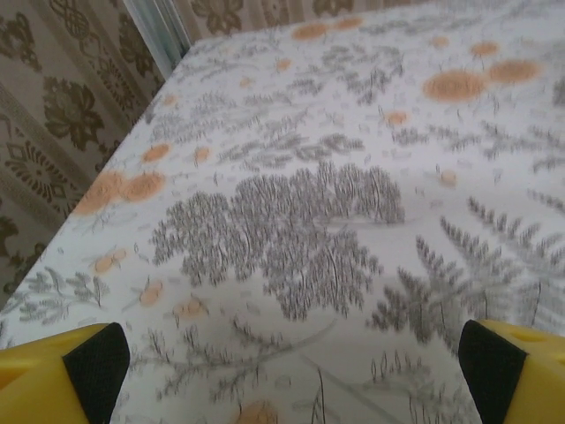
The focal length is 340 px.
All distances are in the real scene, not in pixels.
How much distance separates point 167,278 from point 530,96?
25.7cm

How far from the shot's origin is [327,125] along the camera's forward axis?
0.833 feet

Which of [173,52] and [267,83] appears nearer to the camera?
[267,83]

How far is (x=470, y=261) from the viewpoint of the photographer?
16.2 centimetres

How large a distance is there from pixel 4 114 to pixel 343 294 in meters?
0.303

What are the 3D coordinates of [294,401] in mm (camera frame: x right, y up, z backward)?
(4, -78, -142)

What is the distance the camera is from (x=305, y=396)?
14.2 cm

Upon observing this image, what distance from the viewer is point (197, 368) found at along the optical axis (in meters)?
0.160

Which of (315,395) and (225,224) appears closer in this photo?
(315,395)

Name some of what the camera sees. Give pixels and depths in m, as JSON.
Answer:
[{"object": "floral table", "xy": [291, 132], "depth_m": 0.259}]

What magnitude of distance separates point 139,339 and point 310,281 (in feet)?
0.306

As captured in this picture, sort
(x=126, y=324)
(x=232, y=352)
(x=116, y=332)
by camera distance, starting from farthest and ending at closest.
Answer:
(x=126, y=324)
(x=232, y=352)
(x=116, y=332)

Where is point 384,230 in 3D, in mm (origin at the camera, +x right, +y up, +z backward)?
(53, -9, -184)

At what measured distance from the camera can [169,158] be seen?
27.5cm

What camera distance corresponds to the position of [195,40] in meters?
0.446

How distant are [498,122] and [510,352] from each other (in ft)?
0.615

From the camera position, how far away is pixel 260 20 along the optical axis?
1.346 ft

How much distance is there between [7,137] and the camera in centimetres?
27.9
